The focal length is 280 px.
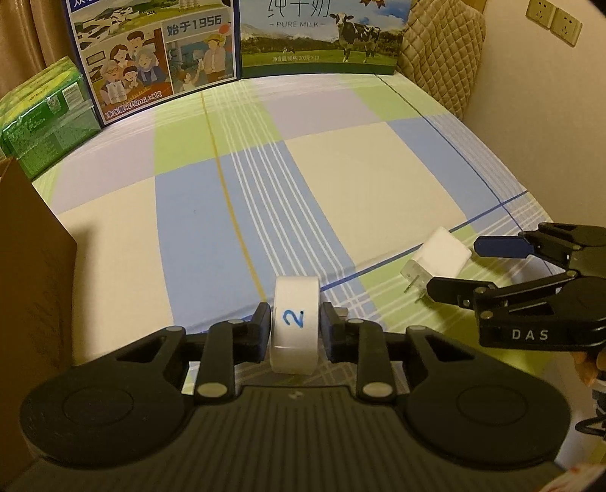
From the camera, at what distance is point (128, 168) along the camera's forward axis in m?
0.272

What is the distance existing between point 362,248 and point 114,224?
0.232m

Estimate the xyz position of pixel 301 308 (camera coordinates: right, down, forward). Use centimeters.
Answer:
(0.3, 3.5, 14.1)

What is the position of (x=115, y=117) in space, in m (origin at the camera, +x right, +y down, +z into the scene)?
(-0.258, -0.175, 0.317)

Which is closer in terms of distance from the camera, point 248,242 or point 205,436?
point 205,436

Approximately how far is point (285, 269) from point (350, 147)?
169 millimetres

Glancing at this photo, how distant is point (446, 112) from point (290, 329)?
0.431 meters

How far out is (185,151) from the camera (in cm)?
28.9

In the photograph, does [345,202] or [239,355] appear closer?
[239,355]

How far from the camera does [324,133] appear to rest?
31.6 cm

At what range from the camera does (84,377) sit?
0.052m

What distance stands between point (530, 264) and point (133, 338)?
0.393 metres

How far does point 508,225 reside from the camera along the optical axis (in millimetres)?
261

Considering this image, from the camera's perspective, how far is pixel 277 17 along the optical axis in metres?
0.310

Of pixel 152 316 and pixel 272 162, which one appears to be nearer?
pixel 152 316

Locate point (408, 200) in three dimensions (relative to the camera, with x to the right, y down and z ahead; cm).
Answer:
(11.4, -4.0, 26.8)

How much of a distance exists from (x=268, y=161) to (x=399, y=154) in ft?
0.503

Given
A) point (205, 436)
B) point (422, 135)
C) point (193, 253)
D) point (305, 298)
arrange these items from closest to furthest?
point (205, 436)
point (305, 298)
point (193, 253)
point (422, 135)

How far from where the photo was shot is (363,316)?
202mm

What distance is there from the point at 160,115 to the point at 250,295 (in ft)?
0.948

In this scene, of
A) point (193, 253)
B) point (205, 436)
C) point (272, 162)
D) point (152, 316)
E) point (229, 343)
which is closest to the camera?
point (205, 436)

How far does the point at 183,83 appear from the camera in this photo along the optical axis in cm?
34.2

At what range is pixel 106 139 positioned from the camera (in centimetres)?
30.2
